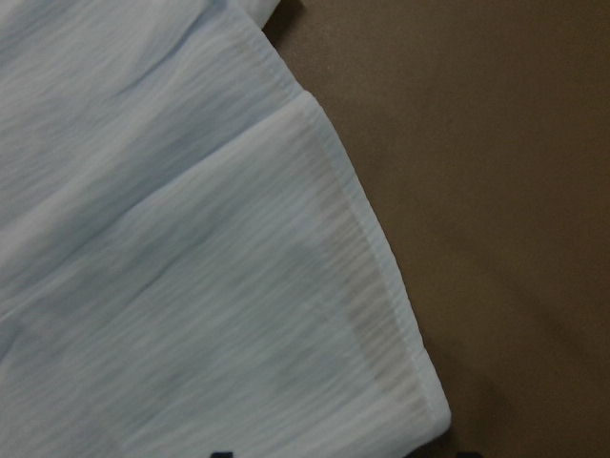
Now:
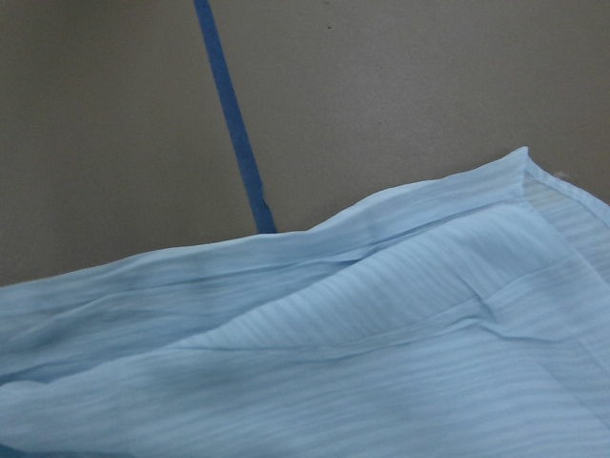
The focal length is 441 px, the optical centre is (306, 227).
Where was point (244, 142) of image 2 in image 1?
out of view
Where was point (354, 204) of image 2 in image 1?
out of view
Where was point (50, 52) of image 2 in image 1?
out of view
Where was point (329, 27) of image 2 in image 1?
out of view
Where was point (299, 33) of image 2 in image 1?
out of view
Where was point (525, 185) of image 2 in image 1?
out of view
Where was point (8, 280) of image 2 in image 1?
out of view
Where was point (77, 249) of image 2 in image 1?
out of view
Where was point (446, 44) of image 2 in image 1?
out of view
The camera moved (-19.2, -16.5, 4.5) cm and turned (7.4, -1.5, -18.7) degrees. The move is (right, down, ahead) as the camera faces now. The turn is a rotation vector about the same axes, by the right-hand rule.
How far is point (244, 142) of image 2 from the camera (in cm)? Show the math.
In image 1: out of view, so can't triangulate
Depth by eye ≈ 25.4 cm
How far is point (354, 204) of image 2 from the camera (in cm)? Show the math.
In image 1: out of view, so can't triangulate
Depth by eye ≈ 23.2 cm
